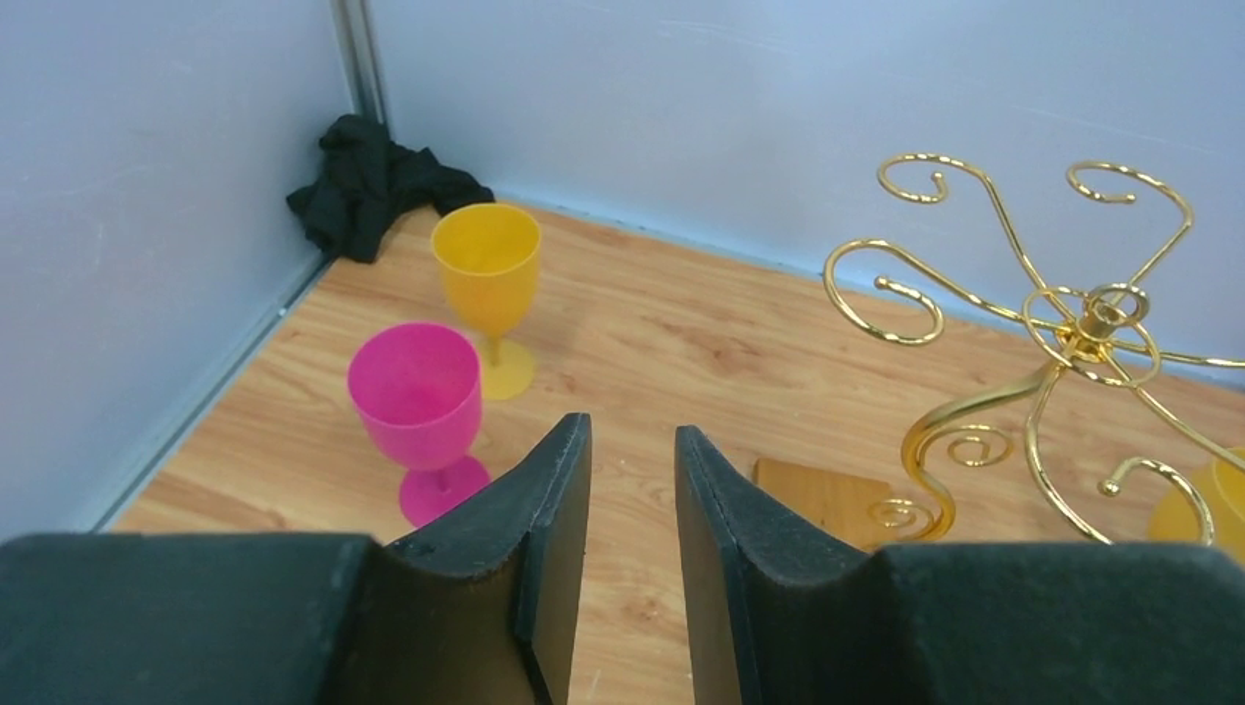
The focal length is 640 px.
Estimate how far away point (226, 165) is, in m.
0.570
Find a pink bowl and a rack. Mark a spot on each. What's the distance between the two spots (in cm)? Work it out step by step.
Pink bowl: at (413, 375), depth ≈ 44.1 cm
Rack: at (1100, 312), depth ≈ 26.2 cm
Gap in the image plane ≈ 35.0 cm
Depth gap = 44.1 − 26.2 = 17.9 cm
Total distance = √(gap in the image plane² + depth gap²) = √(35.0² + 17.9²) = 39.3 cm
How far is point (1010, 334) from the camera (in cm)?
73.2
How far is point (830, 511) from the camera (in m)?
0.536
